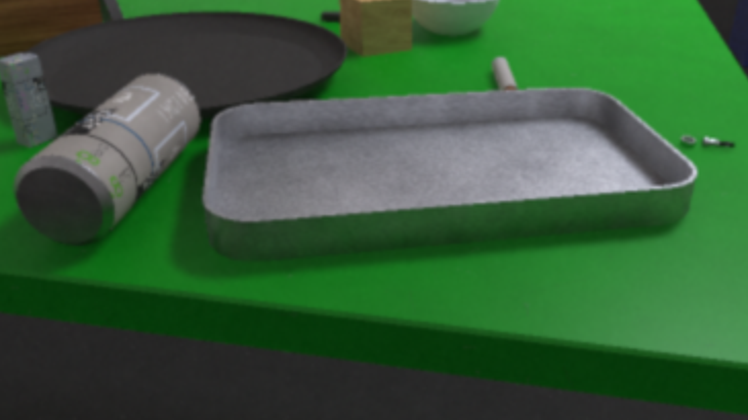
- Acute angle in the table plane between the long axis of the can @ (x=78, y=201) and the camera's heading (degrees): 9
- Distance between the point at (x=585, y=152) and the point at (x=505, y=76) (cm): 12.9
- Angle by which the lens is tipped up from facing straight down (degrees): 60
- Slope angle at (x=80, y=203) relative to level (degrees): 90
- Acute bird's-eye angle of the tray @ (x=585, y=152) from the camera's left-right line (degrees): 8
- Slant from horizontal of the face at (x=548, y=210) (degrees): 90
